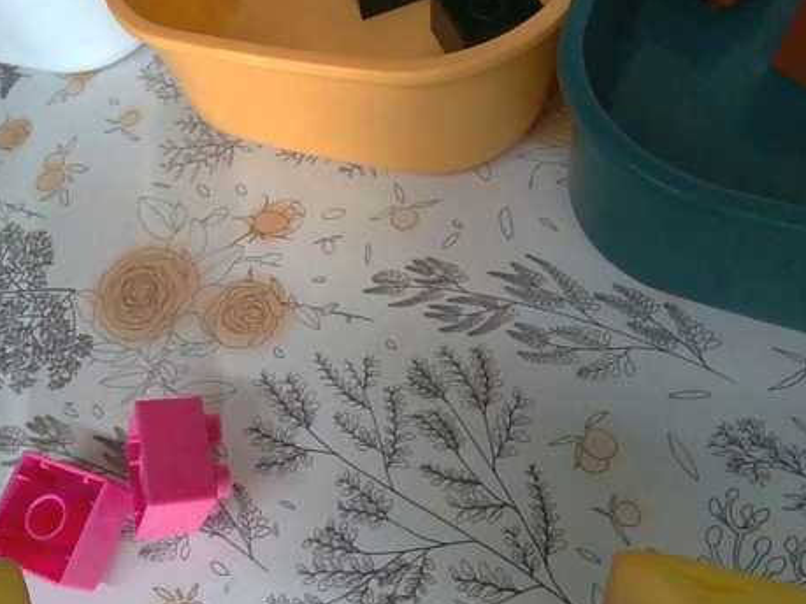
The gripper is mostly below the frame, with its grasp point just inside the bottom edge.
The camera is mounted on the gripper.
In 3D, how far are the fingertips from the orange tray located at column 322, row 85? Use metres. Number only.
0.155
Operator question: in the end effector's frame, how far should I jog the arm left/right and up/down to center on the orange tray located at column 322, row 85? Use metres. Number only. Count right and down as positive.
[0.004, -0.051]
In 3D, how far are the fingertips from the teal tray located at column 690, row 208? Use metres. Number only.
0.120
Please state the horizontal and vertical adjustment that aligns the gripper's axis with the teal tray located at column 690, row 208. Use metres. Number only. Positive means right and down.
[0.084, -0.032]
